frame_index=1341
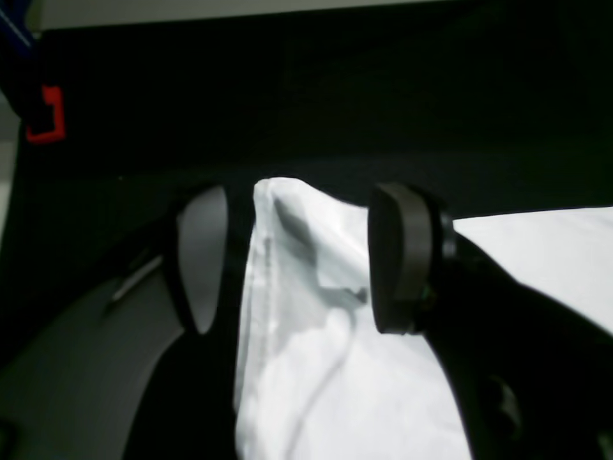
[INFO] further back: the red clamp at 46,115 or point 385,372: The red clamp at 46,115.
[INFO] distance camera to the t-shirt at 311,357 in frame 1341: 9.0 inches.
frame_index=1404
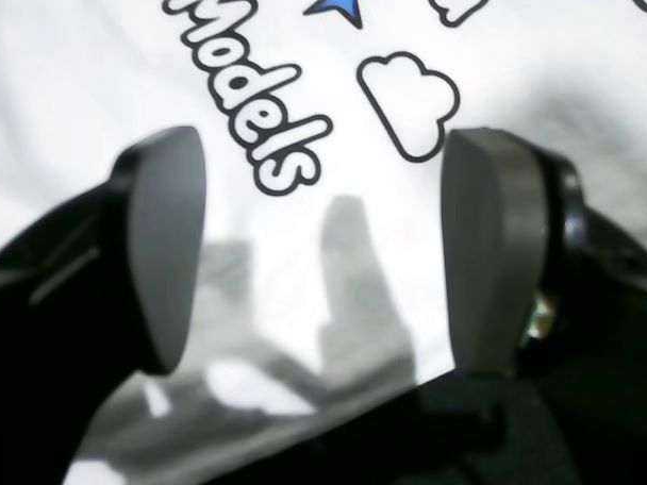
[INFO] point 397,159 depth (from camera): 8.2 inches.
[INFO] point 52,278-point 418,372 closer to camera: Point 52,278.
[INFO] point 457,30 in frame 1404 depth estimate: 8.4 inches.
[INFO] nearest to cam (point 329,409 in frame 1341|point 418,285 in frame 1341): Point 418,285 in frame 1341.
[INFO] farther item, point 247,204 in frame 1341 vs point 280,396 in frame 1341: Point 247,204 in frame 1341.
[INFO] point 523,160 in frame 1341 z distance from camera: 10.7 inches.
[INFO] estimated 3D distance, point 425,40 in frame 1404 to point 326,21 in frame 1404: 1.5 inches.
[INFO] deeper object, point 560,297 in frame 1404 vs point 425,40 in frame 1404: Point 425,40 in frame 1404.
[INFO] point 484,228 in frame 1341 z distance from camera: 10.0 inches.
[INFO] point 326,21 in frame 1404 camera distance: 8.6 inches.
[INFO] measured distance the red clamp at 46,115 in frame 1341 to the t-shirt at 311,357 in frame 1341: 12.4 inches.
